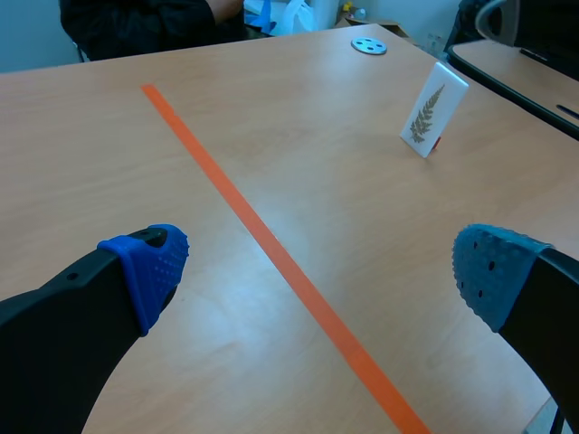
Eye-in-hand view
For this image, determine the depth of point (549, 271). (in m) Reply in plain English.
Point (549, 271) sits 0.079 metres from the camera.
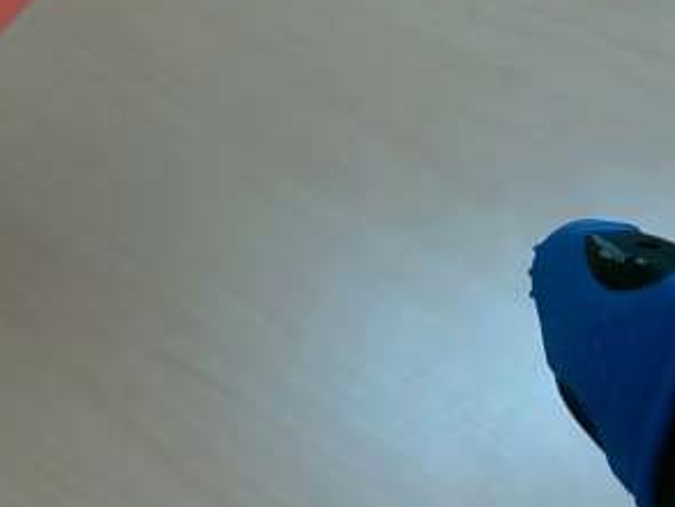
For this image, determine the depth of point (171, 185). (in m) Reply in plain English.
Point (171, 185) sits 0.317 metres from the camera.
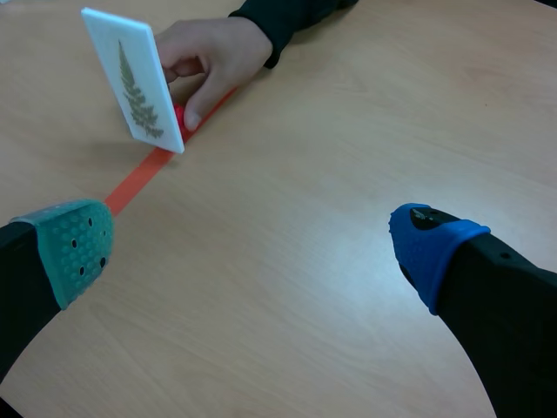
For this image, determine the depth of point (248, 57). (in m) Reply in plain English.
Point (248, 57) sits 0.328 metres from the camera.
